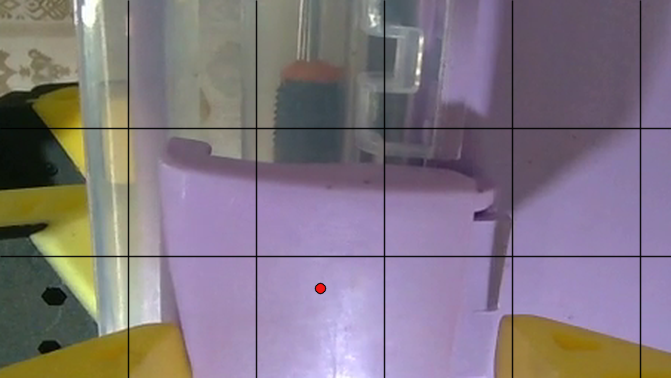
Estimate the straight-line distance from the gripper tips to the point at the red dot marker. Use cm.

About 1.7 cm straight-line.

